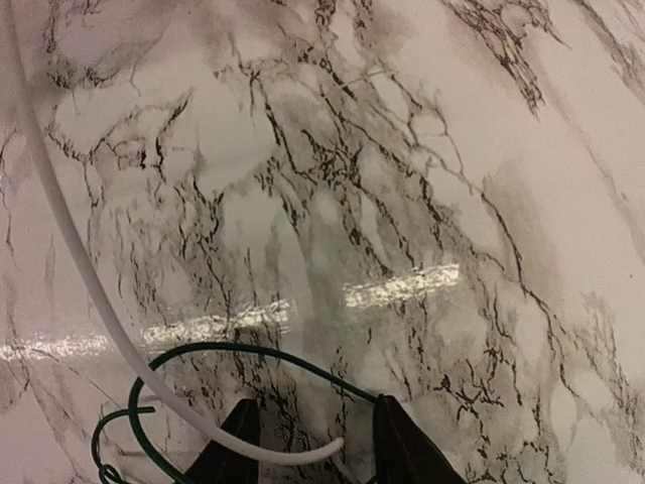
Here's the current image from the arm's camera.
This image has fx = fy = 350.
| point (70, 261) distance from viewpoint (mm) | 104 |
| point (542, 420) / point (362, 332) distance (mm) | 76 |
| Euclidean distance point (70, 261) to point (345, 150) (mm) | 104 |
